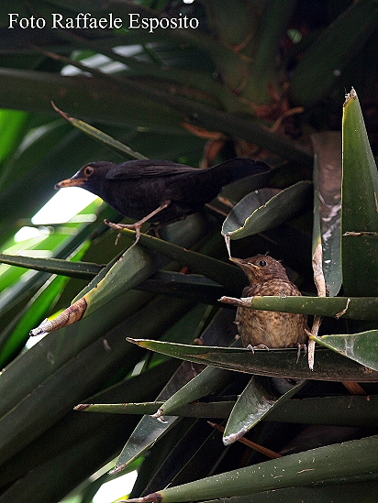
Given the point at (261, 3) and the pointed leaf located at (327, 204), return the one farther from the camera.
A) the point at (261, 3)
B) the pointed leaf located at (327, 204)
A)
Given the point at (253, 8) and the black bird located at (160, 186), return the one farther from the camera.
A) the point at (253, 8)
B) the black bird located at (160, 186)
A)
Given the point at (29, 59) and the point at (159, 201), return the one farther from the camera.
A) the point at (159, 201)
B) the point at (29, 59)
B)
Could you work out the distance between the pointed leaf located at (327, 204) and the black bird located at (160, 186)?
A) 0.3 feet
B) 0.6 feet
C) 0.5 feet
B)
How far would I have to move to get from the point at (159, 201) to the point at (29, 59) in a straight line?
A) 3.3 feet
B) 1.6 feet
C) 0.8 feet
B)
